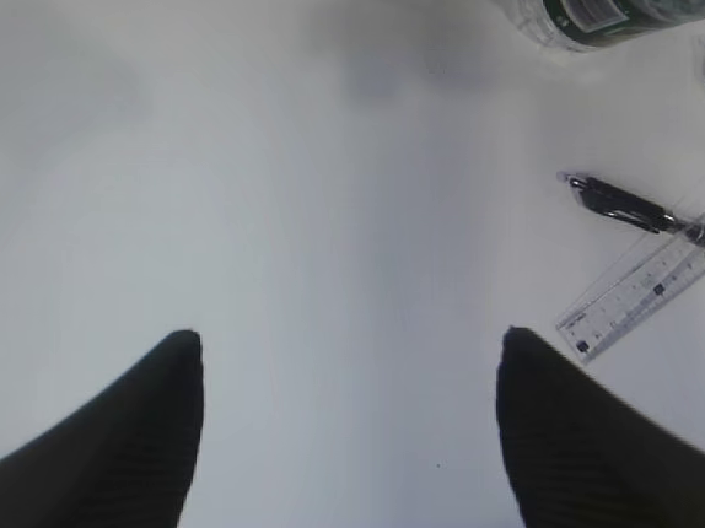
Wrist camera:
L/R of the barcode near (588,3) w.r.t. gripper = right
camera-to-barcode near (588,3) distance (cm) = 25.0
Up/down (gripper camera) from the gripper's centerline to the barcode near (588,3) = up
